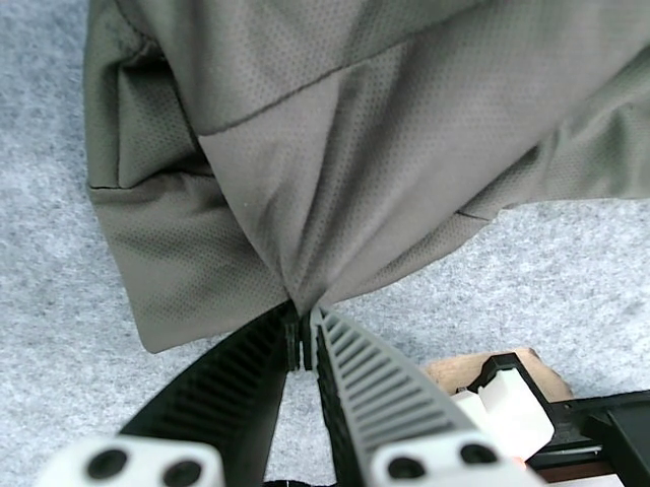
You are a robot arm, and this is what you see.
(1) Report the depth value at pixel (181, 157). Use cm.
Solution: 14.3 cm.
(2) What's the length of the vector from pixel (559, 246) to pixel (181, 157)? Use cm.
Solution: 15.6 cm.
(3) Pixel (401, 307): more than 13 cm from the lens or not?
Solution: Yes.
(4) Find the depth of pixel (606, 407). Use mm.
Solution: 271 mm.
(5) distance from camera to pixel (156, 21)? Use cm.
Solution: 11.6 cm.
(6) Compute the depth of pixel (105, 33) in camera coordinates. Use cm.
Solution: 11.9 cm.
